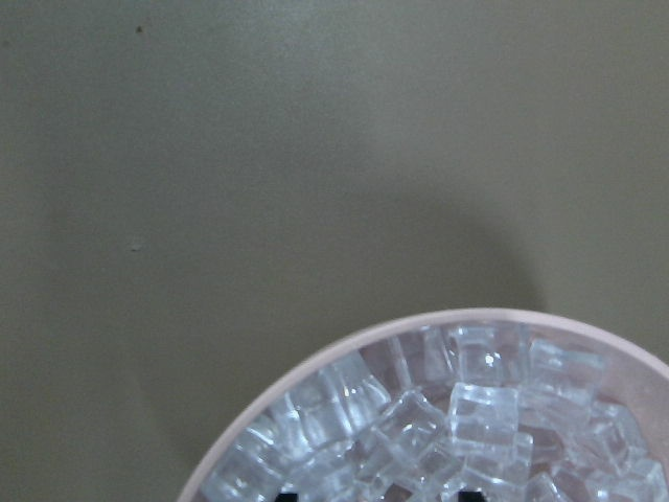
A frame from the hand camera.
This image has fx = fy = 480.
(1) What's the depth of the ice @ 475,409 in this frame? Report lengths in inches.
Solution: About 8 inches from the camera.
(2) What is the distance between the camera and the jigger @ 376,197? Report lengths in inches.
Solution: This photo doesn't show any jigger.
